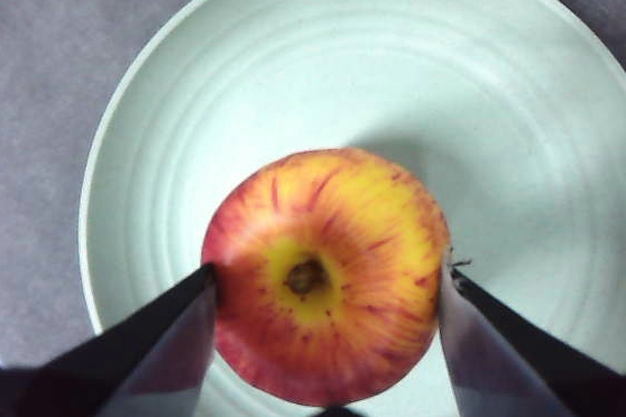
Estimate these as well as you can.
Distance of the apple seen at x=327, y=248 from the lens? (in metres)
I'd say 0.121 metres.

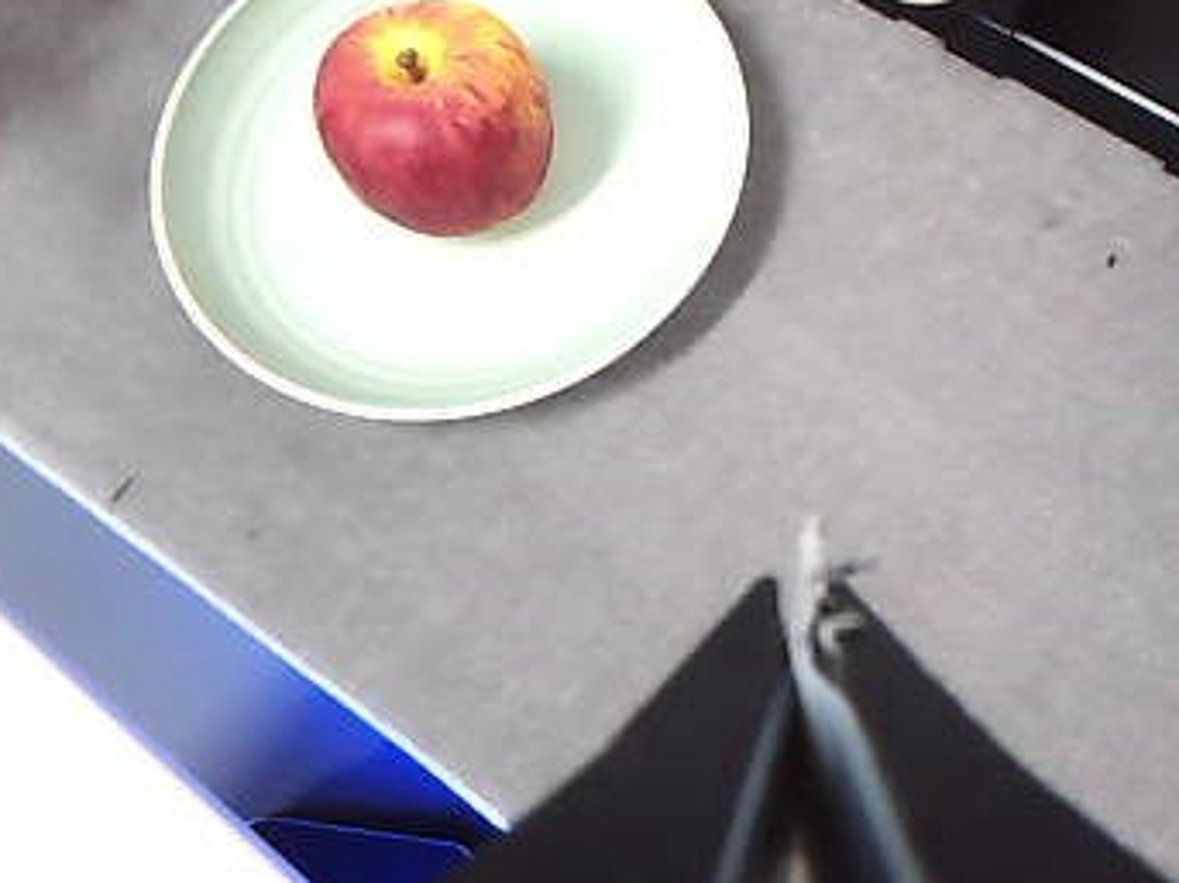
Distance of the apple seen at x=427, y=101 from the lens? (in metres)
I'd say 0.468 metres.

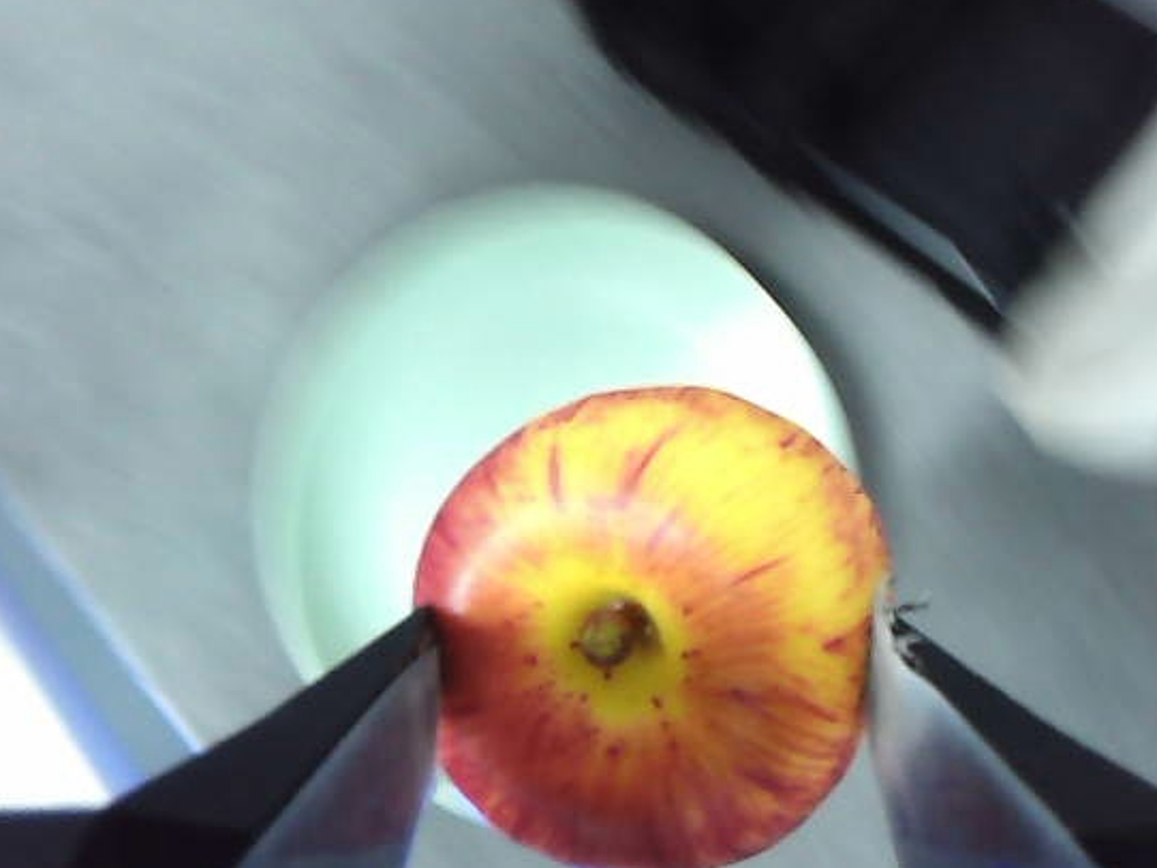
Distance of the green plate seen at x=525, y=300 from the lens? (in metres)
I'd say 0.349 metres.

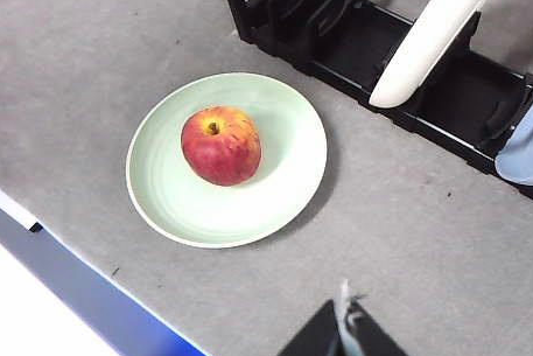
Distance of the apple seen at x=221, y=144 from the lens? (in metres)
I'd say 0.472 metres.

